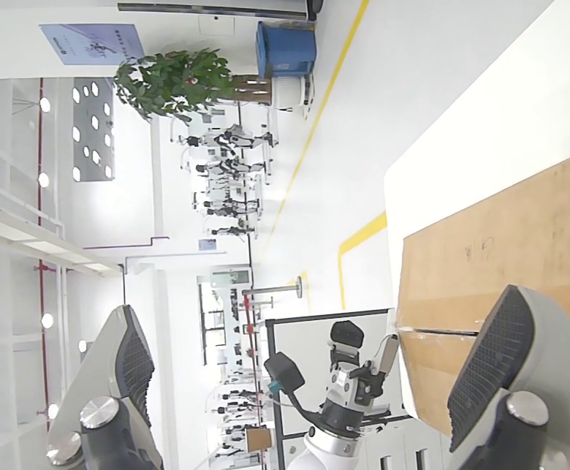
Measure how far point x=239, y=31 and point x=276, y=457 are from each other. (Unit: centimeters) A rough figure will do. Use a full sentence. Taking depth into account, point x=239, y=31 and point x=276, y=457 are 387 cm apart.
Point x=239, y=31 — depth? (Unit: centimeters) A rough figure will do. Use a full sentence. Looking through the camera, point x=239, y=31 is about 371 cm away.
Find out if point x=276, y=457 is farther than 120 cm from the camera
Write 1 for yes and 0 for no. 0
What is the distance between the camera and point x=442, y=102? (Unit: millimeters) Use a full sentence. From where the picture was taken, point x=442, y=102 is about 1624 mm away.
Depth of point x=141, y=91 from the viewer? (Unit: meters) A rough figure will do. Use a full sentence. Point x=141, y=91 is at a depth of 3.52 m.
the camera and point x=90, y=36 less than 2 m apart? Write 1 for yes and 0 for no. 0
